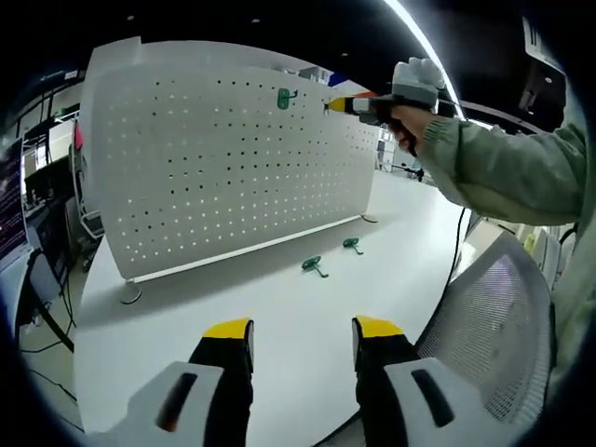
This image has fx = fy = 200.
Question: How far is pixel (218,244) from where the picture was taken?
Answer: around 359 mm

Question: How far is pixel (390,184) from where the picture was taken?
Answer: around 1310 mm

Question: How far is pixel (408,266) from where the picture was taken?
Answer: around 398 mm

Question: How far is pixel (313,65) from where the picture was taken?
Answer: around 2765 mm

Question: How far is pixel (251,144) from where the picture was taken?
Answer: around 324 mm

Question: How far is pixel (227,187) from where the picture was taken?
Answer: around 329 mm

